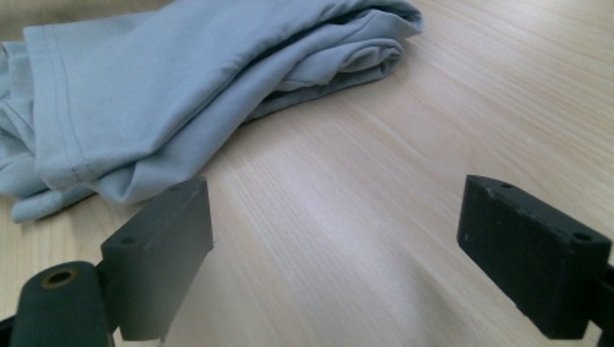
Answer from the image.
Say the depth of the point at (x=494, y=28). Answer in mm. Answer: 221
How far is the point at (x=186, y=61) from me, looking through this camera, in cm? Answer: 19.5
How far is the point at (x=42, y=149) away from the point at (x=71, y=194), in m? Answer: 0.026
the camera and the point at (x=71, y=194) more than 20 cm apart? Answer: no
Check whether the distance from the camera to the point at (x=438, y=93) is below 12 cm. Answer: no
